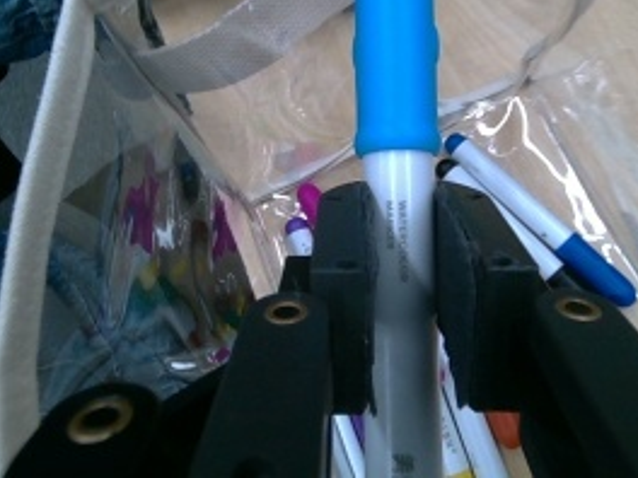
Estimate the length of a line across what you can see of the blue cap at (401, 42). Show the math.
Physical size ≈ 1.9 cm
Endpoints: (354, 42), (438, 42)
Size in pixels = 438 − 354 = 84 px
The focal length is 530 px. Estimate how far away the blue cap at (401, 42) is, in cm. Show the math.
Distance from the camera = focal length × physical size / size in pixels = 530 × 1.9 / 84 = 12.0 cm
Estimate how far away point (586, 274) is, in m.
0.28
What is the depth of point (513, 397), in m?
0.08
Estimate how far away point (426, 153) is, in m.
0.11
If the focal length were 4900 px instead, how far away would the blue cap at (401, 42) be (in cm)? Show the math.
Distance from the camera = focal length × physical size / size in pixels = 4900 × 1.9 / 84 = 110.8 cm
